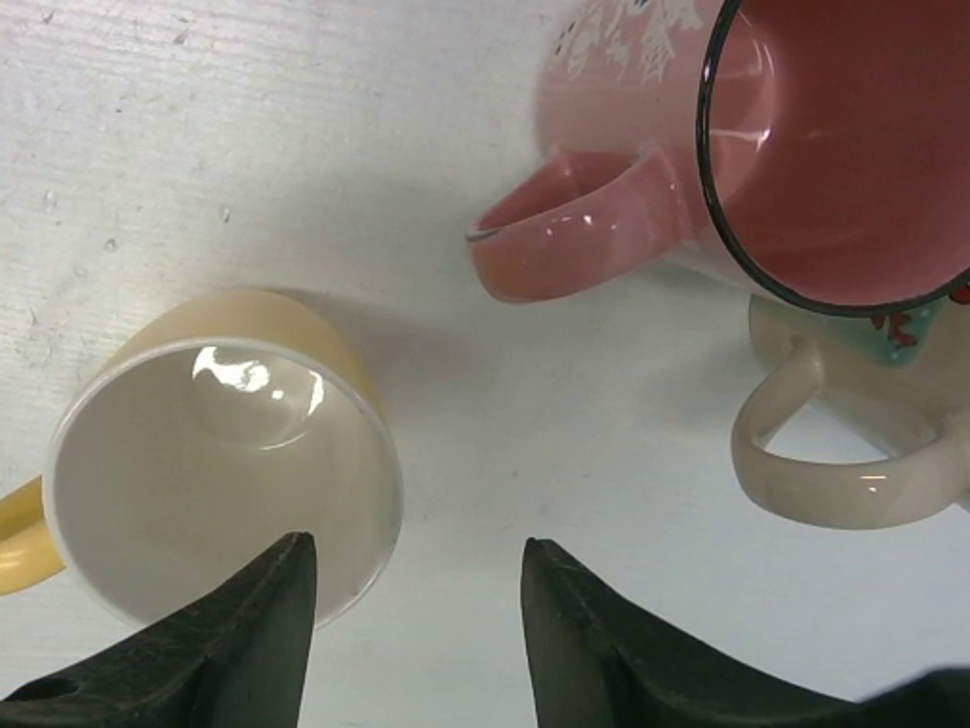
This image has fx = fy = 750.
Prompt: Should a rope on the cream mug at pixel (231, 433) be pulled leftwards to centre it in the frame?
A. no
B. yes
Response: A

Prompt: Which of the cream mug at pixel (231, 433) or the pink mug at pixel (831, 157) leaves more empty space between itself and the bottom of the image?
A. the pink mug
B. the cream mug
Response: A

Prompt: To line the cream mug at pixel (231, 433) up vertically with the pink mug at pixel (831, 157) in the picture, must the cream mug at pixel (231, 433) slide to the left?
A. yes
B. no
Response: B

